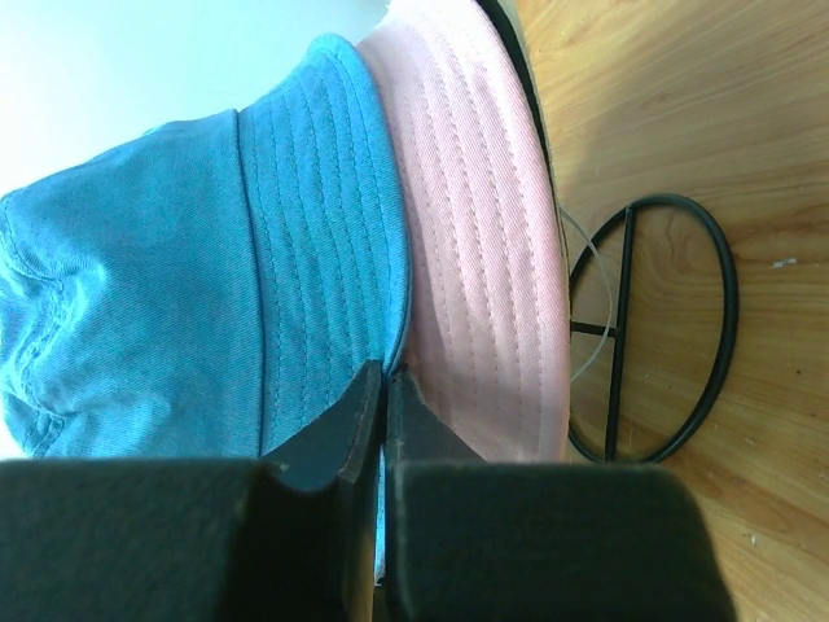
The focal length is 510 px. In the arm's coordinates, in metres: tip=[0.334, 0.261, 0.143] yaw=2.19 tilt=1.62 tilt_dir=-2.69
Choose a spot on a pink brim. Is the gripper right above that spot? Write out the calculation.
Pink brim: pixel (487, 346)
Going straight down, the gripper lands at: (388, 373)
Gap right in the picture: about 0.028 m
Gap up in the picture: about -0.010 m, ignoring height (the point only appears above the landing spot because of the viewpoint)
Picture right, in the arm's axes = (cos(yaw), sin(yaw)) = (cos(2.19), sin(2.19)) = (-0.580, 0.814)
Picture up, in the arm's axes = (-sin(yaw), cos(yaw)) = (-0.814, -0.580)
Move = gap right * picture right + gap up * picture up = 0.028 * (-0.580, 0.814) + (-0.010) * (-0.814, -0.580) = (-0.008, 0.029) m
Target = tip + move = (0.334, 0.261) + (-0.008, 0.029) = (0.326, 0.290) m
Length of the move = sqrt((-0.008)^2 + 0.029^2) = 0.030 m
Lined up (within 0.02 m)? 0.030 >= 0.02, so no
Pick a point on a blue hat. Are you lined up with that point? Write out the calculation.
Blue hat: pixel (202, 279)
Going straight down, the gripper lands at: (388, 373)
Gap right in the picture: about 0.005 m, ignoring height (the point only appears left of the landing spot because of the viewpoint)
Gap up in the picture: about 0.017 m
Picture right, in the arm's axes = (cos(yaw), sin(yaw)) = (cos(2.19), sin(2.19)) = (-0.580, 0.814)
Picture up, in the arm's axes = (-sin(yaw), cos(yaw)) = (-0.814, -0.580)
Move = gap right * picture right + gap up * picture up = 0.005 * (-0.580, 0.814) + 0.017 * (-0.814, -0.580) = (-0.017, -0.006) m
Target = tip + move = (0.334, 0.261) + (-0.017, -0.006) = (0.317, 0.255) m
Length of the move = sqrt((-0.017)^2 + (-0.006)^2) = 0.018 m
Lined up (within 0.02 m)? 0.018 < 0.02, so yes
